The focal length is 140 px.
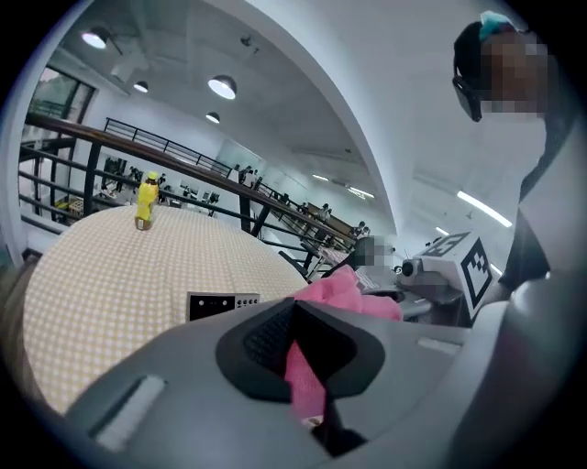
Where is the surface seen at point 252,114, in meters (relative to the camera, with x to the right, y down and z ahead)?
(-1.722, -4.961, 4.607)

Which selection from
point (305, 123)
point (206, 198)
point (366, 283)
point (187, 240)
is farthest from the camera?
point (206, 198)

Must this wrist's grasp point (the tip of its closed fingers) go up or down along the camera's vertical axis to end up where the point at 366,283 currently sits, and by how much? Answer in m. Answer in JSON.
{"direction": "down", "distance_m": 0.514}

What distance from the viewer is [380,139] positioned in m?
1.761

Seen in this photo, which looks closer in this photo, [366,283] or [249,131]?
[366,283]

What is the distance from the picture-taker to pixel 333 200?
706.1 centimetres

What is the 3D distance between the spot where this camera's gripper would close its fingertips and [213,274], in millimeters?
443

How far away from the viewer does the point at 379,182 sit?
2.496 metres

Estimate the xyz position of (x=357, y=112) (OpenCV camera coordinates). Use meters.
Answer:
(0.754, -1.433, 1.248)

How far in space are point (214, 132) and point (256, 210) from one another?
436.5 cm

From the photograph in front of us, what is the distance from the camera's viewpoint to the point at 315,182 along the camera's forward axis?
7432 millimetres

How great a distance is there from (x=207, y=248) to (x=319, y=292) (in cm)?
56.9

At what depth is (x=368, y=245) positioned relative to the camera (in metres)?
1.007

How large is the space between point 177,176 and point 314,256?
6.661m

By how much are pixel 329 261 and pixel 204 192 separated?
662.3 cm

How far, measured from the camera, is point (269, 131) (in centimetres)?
552.7

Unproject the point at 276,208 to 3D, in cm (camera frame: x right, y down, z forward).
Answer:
(-16.7, -23.0, 131.0)

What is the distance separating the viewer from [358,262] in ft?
3.068

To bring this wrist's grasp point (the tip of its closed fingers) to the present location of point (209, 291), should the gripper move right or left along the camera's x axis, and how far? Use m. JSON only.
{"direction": "left", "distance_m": 0.264}

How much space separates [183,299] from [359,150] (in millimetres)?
2569

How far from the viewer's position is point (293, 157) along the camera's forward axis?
6942mm

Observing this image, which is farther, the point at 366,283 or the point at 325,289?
the point at 366,283

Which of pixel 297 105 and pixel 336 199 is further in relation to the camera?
pixel 336 199

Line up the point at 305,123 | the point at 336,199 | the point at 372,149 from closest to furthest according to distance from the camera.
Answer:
the point at 372,149, the point at 305,123, the point at 336,199

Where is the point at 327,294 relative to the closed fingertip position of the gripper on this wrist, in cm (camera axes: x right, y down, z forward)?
(2.4, 0.5, 1.1)

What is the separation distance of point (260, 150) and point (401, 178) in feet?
19.861

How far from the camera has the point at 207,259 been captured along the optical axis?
18.81 inches
